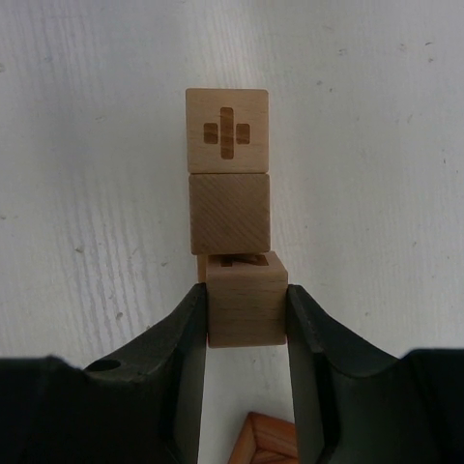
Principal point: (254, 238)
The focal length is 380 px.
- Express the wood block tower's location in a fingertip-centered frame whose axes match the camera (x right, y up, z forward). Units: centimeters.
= (-0.2, 0.5, -1.7)
